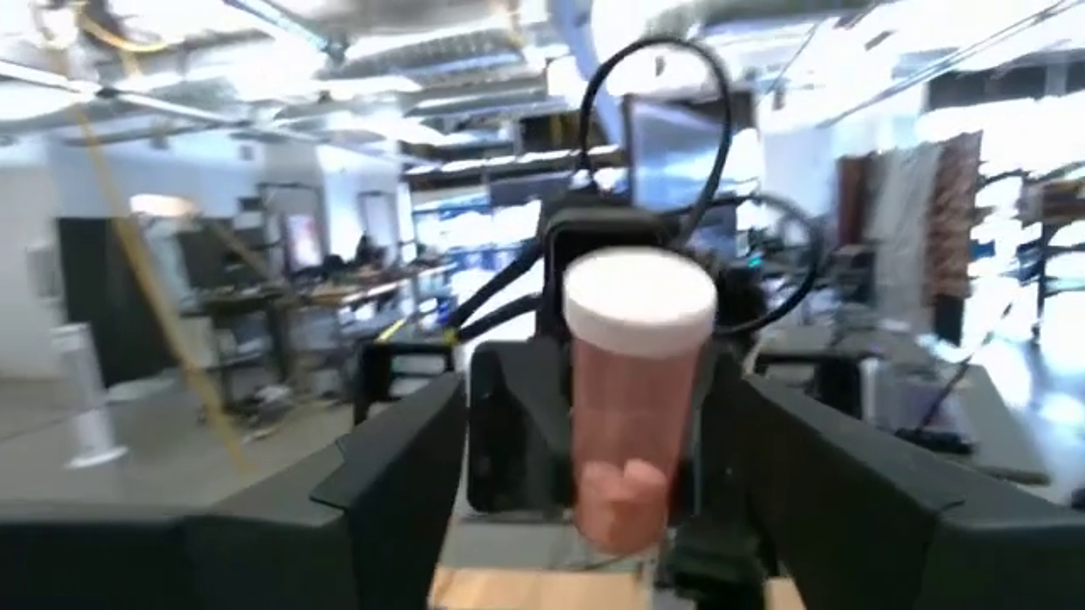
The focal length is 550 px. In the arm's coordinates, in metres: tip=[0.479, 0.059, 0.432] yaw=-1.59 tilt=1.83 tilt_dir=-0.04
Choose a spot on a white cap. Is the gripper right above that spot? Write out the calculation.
White cap: pixel (641, 304)
Spot straight below the gripper: (597, 405)
Gap right in the picture ~ 0.010 m
Gap up in the picture ~ -0.001 m
Picture right, in the arm's axes = (cos(yaw), sin(yaw)) = (cos(-1.59), sin(-1.59)) = (-0.019, -1.000)
Picture up, in the arm's axes = (-sin(yaw), cos(yaw)) = (1.000, -0.019)
Move = gap right * picture right + gap up * picture up = 0.010 * (-0.019, -1.000) + (-0.001) * (1.000, -0.019) = (-0.001, -0.010) m
New position = tip + move = (0.479, 0.059) + (-0.001, -0.010) = (0.478, 0.049) m
Distance to move = sqrt((-0.001)**2 + (-0.010)**2) = 0.010 m
Lined up (within 0.02 m)? 0.010 < 0.02, so yes
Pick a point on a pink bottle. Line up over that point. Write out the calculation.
Pink bottle: pixel (619, 434)
Spot straight below the gripper: (597, 405)
Gap right in the picture ~ 0.004 m
Gap up in the picture ~ 0.007 m (as if seen from straight overhead; perspective puts the point's pixel below the landing spot)
Picture right, in the arm's axes = (cos(yaw), sin(yaw)) = (cos(-1.59), sin(-1.59)) = (-0.019, -1.000)
Picture up, in the arm's axes = (-sin(yaw), cos(yaw)) = (1.000, -0.019)
Move = gap right * picture right + gap up * picture up = 0.004 * (-0.019, -1.000) + 0.007 * (1.000, -0.019) = (0.007, -0.004) m
New position = tip + move = (0.479, 0.059) + (0.007, -0.004) = (0.486, 0.055) m
Distance to move = sqrt(0.007**2 + (-0.004)**2) = 0.008 m
Already lined up (within 0.02 m)? 0.008 < 0.02, so yes
